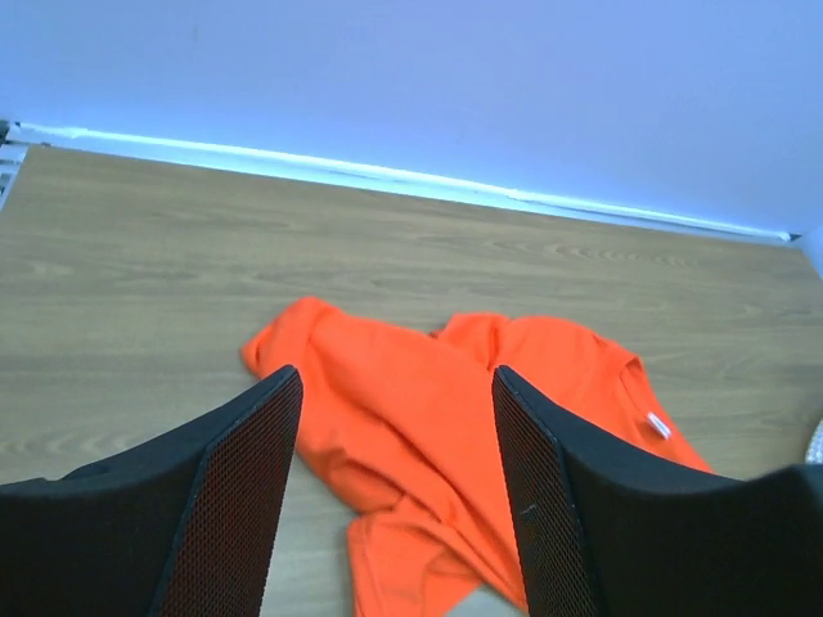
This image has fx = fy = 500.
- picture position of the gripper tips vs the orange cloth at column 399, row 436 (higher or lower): higher
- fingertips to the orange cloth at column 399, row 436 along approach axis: 11 cm
